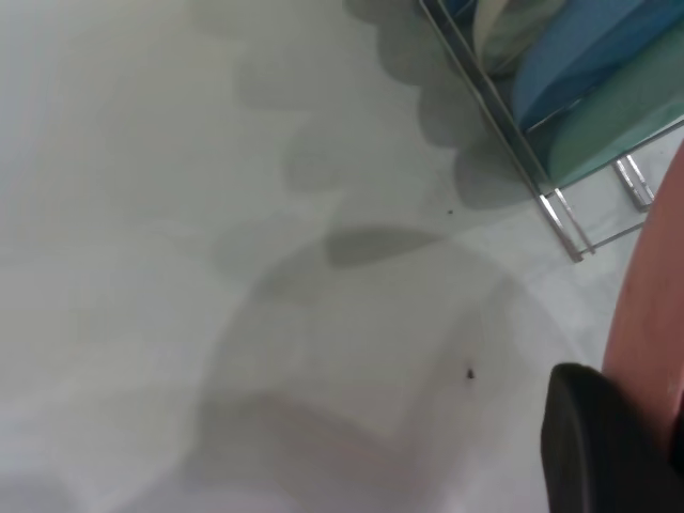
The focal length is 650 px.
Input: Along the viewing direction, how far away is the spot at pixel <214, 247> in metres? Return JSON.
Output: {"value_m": 0.243}
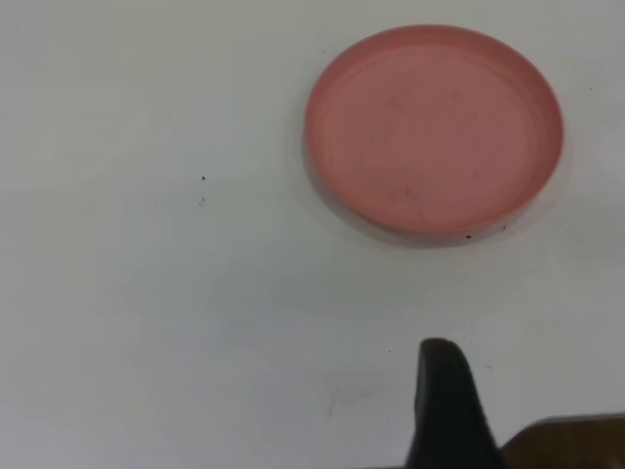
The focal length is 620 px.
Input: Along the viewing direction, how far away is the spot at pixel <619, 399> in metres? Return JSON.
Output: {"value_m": 0.406}
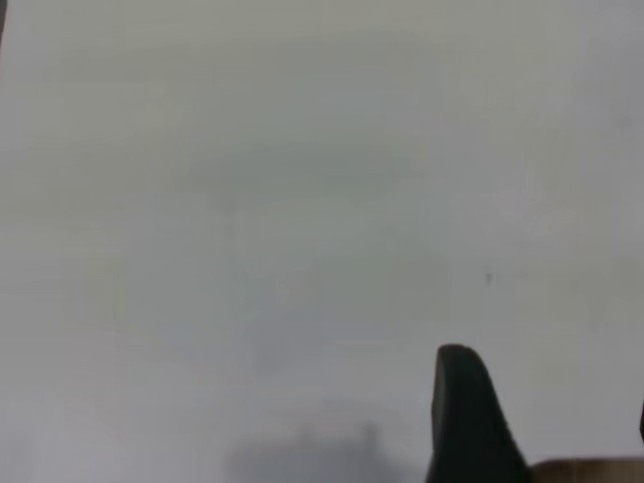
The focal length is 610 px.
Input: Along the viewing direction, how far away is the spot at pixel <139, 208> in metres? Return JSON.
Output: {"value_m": 0.501}
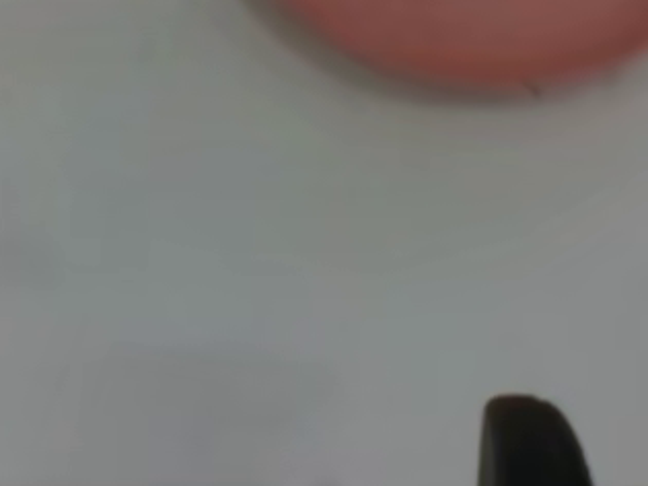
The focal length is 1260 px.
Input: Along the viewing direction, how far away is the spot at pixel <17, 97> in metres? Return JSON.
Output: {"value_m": 0.416}
